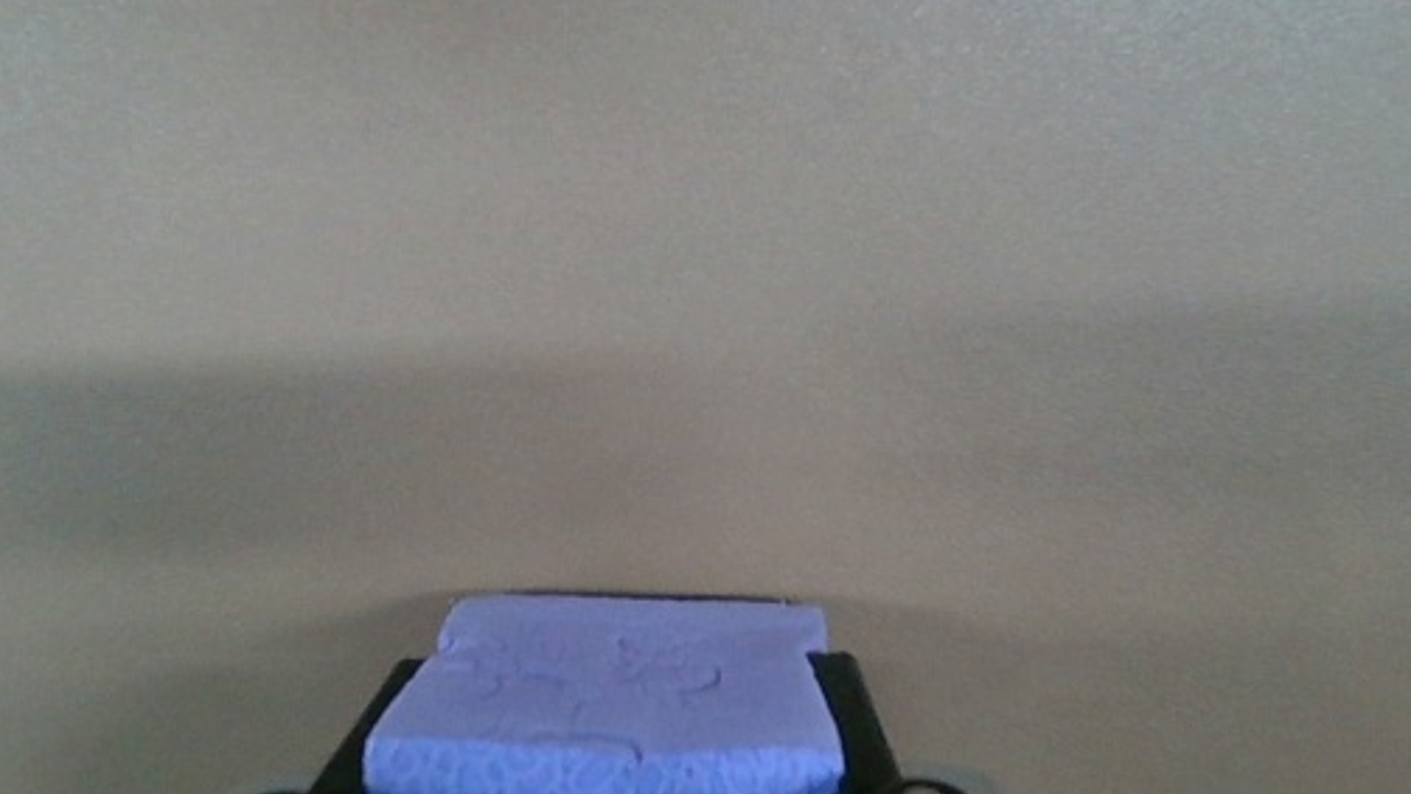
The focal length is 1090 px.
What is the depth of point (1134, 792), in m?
0.19
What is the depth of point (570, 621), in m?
0.16
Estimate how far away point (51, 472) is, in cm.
18.5
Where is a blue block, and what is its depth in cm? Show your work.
Pixel: (601, 778)
Edge pixels: (366, 784), (840, 784)
Span in the image = 840 - 366 = 474 px
Real span ≈ 5.3 cm
Depth = focal length · real span / span in the image = 1090 · 5.3 / 474 = 12.2 cm
